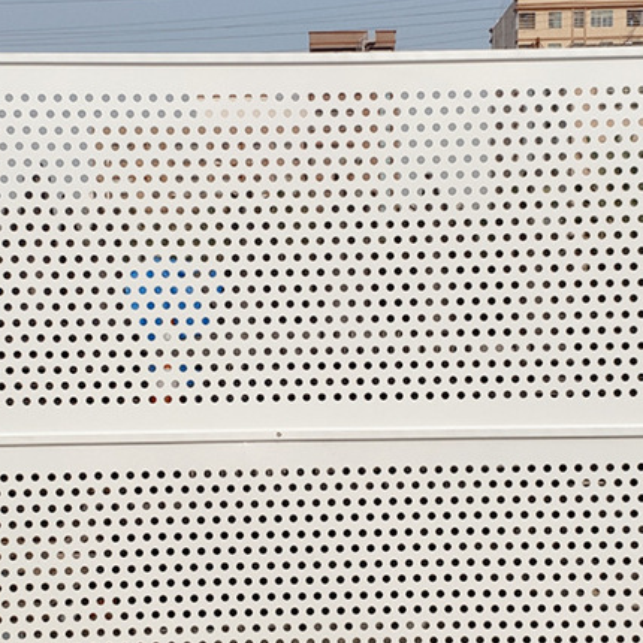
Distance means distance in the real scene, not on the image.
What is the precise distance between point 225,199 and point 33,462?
1.11 m

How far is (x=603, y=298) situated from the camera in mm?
4699

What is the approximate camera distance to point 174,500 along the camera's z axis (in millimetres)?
4650

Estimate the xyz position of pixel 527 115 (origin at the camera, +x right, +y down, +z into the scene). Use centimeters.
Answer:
(70, -69, 466)

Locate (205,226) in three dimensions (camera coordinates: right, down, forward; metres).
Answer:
(-0.39, -0.32, 4.66)

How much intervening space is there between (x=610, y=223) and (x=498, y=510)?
1.06 meters

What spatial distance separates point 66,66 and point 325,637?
213 cm

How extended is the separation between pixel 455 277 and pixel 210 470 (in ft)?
3.50

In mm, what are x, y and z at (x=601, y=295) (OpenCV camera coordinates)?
(964, -89, 4692)

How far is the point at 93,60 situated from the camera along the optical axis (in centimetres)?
463

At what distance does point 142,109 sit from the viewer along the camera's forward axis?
4.66 metres

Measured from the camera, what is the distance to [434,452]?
183 inches

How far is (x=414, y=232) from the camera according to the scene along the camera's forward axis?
15.3 ft

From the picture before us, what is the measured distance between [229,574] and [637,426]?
1495mm

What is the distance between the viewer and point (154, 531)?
4.65 m

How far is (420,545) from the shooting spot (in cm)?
466

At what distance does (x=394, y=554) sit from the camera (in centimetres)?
466

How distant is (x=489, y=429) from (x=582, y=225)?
77 centimetres
